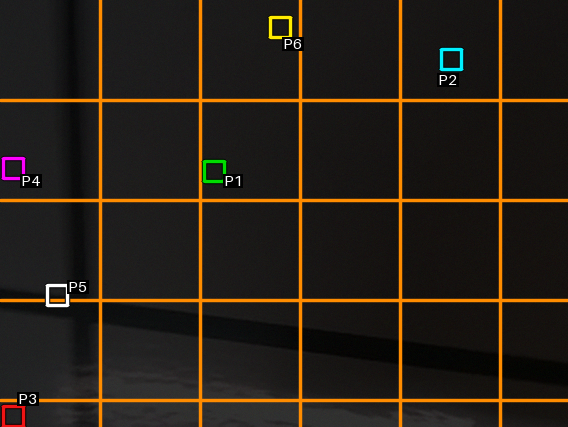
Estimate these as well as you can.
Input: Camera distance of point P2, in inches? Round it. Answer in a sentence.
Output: In camera coordinates, point P2 has a depth of 4 inches.
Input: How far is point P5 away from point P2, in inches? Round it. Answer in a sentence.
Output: A string stretched from point P5 to point P2 would measure 3 inches.
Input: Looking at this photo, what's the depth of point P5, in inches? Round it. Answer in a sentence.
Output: Along the camera's viewing axis, point P5 is 5 inches out.
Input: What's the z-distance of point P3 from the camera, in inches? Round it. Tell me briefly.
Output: Point P3 is at a depth of 5 inches.
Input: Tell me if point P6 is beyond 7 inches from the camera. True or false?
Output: false
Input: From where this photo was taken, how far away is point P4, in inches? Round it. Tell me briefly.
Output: The depth at point P4 is 5 inches.
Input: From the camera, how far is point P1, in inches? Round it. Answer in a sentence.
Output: The estimated depth of point P1 from the camera is 4 inches.
